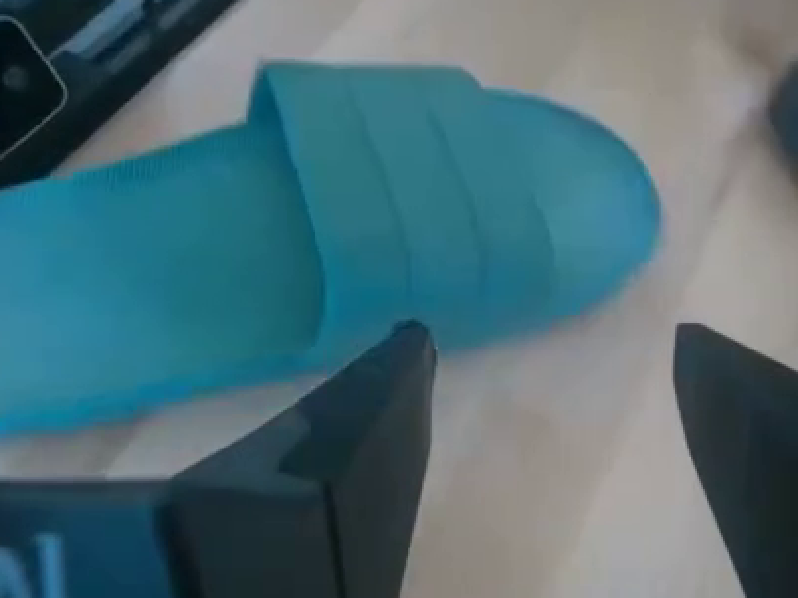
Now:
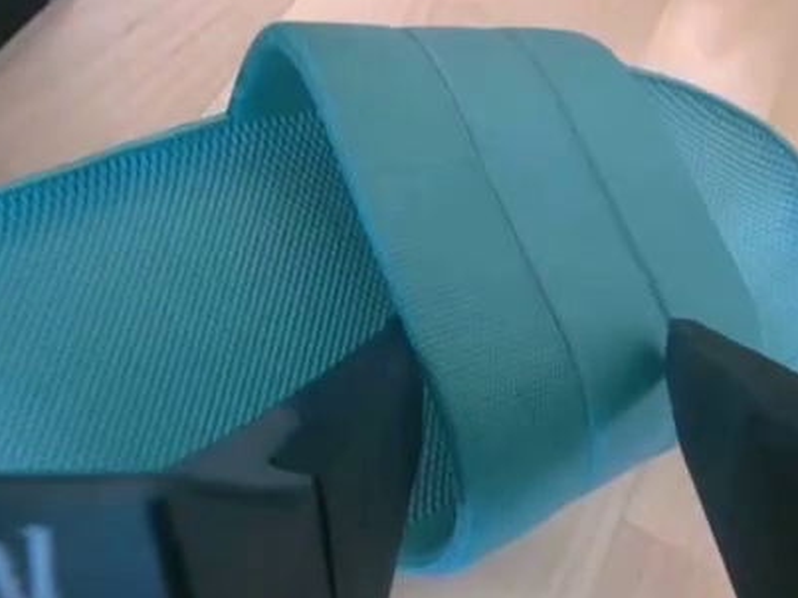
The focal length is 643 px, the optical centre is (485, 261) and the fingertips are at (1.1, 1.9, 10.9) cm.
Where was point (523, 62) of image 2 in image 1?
[415, 83]
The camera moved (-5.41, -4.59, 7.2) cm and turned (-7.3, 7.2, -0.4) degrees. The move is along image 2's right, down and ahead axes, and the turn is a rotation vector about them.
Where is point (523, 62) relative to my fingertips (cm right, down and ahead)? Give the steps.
Match in image 1: (415, 83)
Lens distortion: small
With the camera's turn undone = (415, 83) rotated by (7.3, -7.2, 0.4) degrees = (328, -15)
Disparity in x = 328 - 523 = -195 px
Pixels from centre = 328 - 485 = -157 px
Depth = (focal length × move right - pixels from centre × move ahead) / disparity = (643 × (-5.41) - (-157) × 7.2) / (-195) = (-3478.63 - (-1130.4)) / (-195) = -2348.23 / (-195) = 12.0 cm
Right of the camera = (x - centre x) × depth / focal length = (523 - 485) × 12.0 / 643 = 0.7 cm
Down from the camera = (y - centre y) × depth / focal length = (62 - 261) × 12.0 / 643 = -3.7 cm
From the fingertips = (right, down, depth) - fingertips = (0.7, -3.7, 12.0) - (1.1, 1.9, 10.9) = (-0.4, -5.6, 1.1) cm
Would the fingertips close on that exact spot? no
